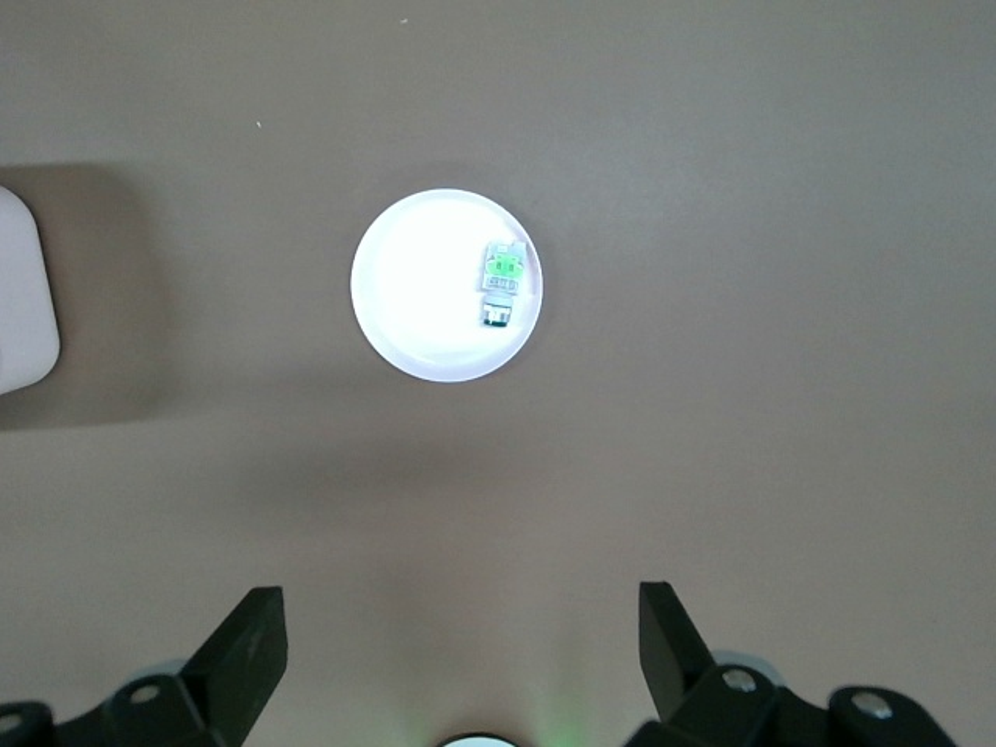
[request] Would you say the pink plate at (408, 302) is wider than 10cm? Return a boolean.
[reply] true
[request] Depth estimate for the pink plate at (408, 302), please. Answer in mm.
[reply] ~594mm
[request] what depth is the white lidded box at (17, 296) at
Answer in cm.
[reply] ~53.5cm
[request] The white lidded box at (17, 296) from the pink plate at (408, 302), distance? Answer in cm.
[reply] ~34.7cm
